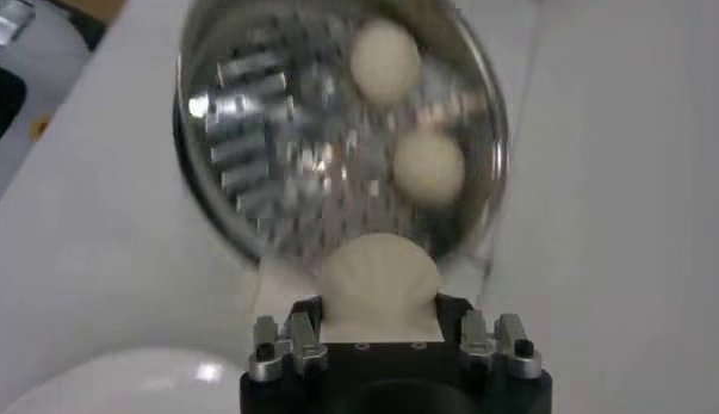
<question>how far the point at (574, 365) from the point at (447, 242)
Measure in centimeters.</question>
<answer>It comes to 26.2 centimeters.</answer>
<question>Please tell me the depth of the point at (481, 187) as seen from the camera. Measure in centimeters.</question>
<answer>The camera is 38.5 centimeters from the point at (481, 187).</answer>
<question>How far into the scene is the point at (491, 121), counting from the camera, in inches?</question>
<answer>That's 15.6 inches.</answer>
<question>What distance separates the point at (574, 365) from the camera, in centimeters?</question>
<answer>It's 46.7 centimeters away.</answer>
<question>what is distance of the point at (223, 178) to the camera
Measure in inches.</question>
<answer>Close to 13.0 inches.</answer>
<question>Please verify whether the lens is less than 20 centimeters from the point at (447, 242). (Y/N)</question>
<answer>N</answer>
